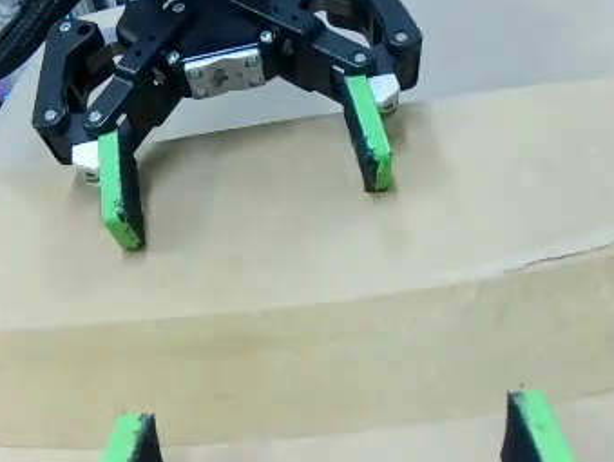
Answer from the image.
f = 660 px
the point at (x=243, y=341) z distance from camera = 197 millimetres
estimated depth of the point at (x=326, y=446) = 166 millimetres
real distance the point at (x=243, y=341) to the point at (x=174, y=261) = 47 millimetres
lens-to-point at (x=279, y=232) distance = 229 millimetres
larger camera distance the point at (x=426, y=140) or the point at (x=276, y=428) = the point at (x=426, y=140)
viewer distance to the point at (x=301, y=174) = 250 millimetres
sensor-to-point at (x=174, y=261) distance = 228 millimetres
